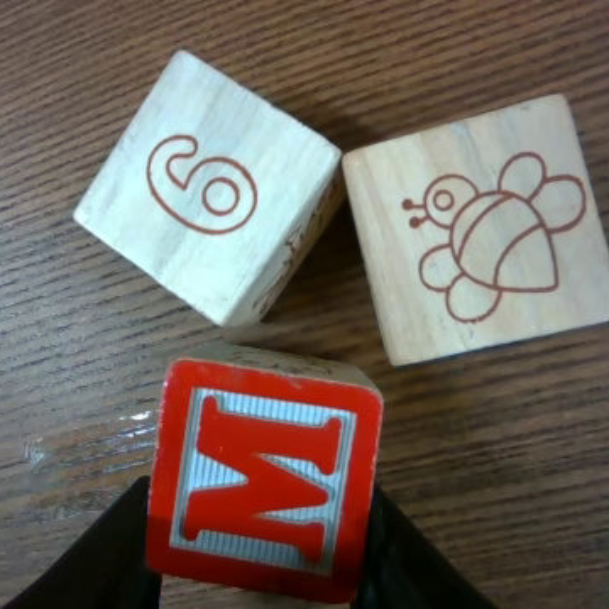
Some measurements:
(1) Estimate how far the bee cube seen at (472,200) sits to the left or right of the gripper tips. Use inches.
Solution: Just about 1.1 inches to the right.
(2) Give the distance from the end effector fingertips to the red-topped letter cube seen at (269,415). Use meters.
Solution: About 0.028 meters.
